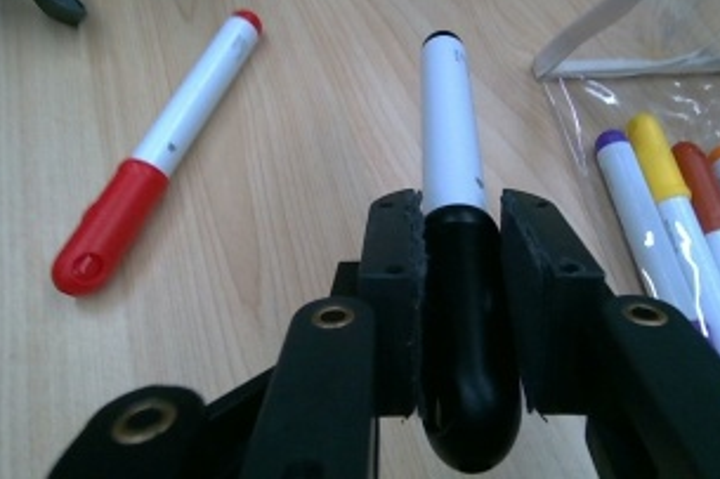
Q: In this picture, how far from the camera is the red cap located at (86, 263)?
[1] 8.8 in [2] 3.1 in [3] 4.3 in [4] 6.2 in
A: [4]
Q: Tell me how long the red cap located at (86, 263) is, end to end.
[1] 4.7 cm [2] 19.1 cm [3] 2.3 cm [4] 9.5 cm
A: [1]
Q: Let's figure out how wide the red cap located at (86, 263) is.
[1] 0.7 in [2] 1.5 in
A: [1]
